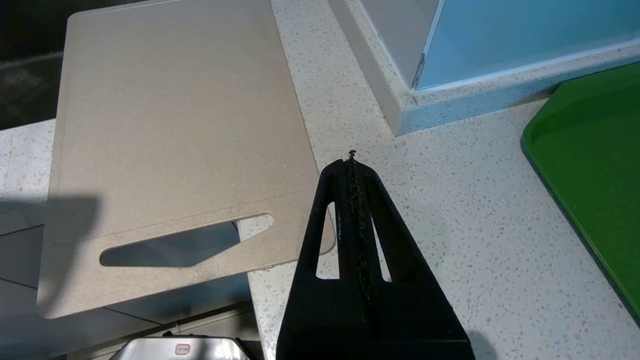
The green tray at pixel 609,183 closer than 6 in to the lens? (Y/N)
N
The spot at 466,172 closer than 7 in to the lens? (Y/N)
N
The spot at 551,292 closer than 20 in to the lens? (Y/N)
Y
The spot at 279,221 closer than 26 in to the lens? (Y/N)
Y
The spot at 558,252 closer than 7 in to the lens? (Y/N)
N
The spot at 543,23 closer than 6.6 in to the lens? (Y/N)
N
